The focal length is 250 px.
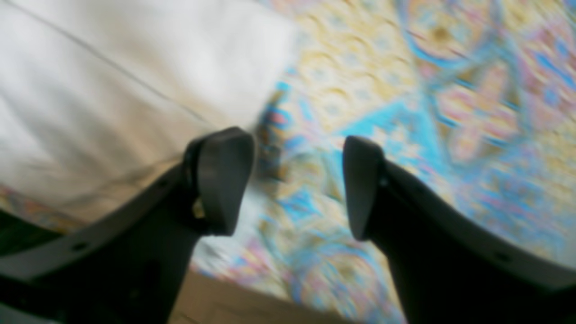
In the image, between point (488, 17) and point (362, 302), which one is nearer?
point (488, 17)

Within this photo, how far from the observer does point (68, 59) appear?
0.563 feet

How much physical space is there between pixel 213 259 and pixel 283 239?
0.213 feet

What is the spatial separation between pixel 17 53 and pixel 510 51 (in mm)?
376

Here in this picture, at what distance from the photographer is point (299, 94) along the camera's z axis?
19.4 centimetres

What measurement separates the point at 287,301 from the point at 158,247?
0.201m

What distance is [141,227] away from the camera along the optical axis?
66 millimetres

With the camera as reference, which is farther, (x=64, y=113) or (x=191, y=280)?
(x=191, y=280)

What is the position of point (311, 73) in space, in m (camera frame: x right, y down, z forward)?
(0.018, -0.069, 0.191)

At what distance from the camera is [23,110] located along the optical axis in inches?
6.99

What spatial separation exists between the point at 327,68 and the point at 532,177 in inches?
8.69

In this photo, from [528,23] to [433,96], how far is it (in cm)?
9.9

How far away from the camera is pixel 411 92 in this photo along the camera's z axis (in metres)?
0.202

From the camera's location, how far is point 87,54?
0.565 feet

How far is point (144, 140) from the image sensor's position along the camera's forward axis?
192 mm

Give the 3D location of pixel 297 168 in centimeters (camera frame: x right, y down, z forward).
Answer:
(0.7, 0.5, 20.8)

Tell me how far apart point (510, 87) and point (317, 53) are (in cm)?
17.2

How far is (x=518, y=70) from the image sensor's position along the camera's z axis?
208 mm

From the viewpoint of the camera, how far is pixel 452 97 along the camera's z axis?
0.676 feet

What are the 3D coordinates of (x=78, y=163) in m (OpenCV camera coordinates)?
(-0.163, 0.001, 0.191)
